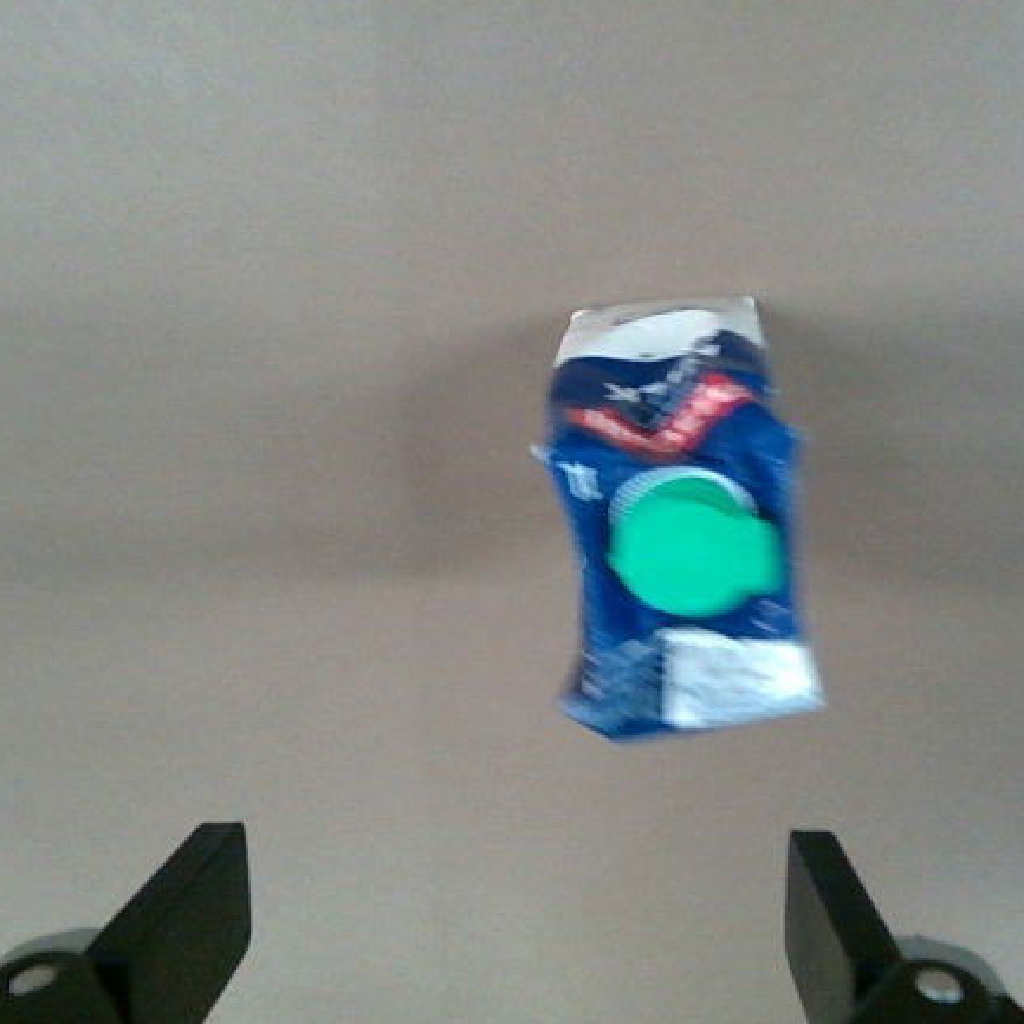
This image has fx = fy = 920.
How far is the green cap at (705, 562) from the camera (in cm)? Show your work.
Actual size ~ 3.4 cm
Edges: (641, 498), (743, 600)
Size in the image = sqrt((743 - 641)**2 + (600 - 498)**2) = 144 px
Depth = focal length * actual size / size in the image = 920 * 3.4 / 144 = 21.7 cm
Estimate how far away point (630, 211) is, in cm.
36.3
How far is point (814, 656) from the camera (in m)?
0.432
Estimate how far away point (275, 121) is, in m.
0.357
